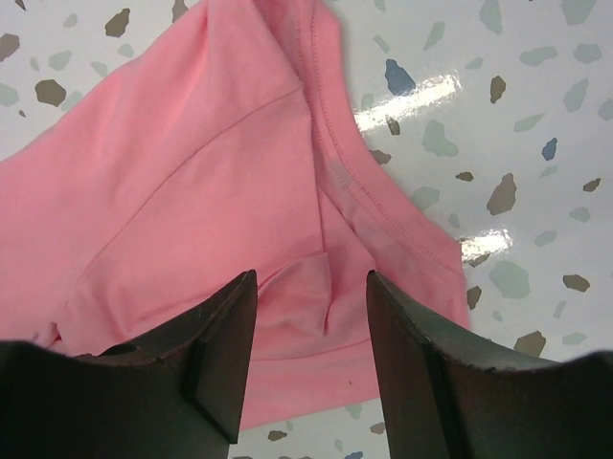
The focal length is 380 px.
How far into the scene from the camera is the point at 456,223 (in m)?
0.20

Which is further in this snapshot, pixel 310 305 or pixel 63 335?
pixel 63 335

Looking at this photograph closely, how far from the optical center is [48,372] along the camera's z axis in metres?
0.04

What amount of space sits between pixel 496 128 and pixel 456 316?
0.10m

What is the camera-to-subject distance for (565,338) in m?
0.20

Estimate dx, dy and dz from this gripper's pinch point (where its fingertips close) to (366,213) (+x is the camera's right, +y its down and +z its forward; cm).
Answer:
(3.0, -3.0, 6.1)

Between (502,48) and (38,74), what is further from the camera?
(38,74)

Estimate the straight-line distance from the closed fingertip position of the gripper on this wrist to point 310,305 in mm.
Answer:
56

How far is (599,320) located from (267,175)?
197mm

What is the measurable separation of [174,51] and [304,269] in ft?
0.44

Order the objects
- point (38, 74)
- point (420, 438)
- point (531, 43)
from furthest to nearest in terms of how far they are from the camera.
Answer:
1. point (38, 74)
2. point (531, 43)
3. point (420, 438)

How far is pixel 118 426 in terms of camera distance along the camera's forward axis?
0.05m

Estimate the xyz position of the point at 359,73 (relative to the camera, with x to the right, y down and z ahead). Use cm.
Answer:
(2.4, -8.6, 19.9)

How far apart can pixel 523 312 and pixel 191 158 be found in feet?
0.67

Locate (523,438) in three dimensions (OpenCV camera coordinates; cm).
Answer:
(2.5, 2.5, 4.5)

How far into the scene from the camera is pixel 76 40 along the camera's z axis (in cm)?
22.1

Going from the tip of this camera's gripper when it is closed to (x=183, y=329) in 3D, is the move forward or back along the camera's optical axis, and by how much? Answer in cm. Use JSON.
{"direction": "back", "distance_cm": 6.1}

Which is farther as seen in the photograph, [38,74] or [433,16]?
[38,74]

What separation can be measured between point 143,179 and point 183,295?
0.08 m

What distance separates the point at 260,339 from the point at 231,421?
0.12 m

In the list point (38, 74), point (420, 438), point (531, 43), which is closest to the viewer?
point (420, 438)

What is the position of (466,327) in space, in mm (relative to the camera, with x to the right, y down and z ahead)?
(86, 52, 211)

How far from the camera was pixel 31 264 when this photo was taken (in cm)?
25.4

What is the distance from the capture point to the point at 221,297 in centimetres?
11.3

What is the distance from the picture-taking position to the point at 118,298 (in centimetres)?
24.2

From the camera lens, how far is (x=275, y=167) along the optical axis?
20.8cm

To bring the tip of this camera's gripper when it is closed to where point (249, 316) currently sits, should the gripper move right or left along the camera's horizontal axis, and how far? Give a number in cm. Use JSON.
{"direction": "left", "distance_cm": 2.1}
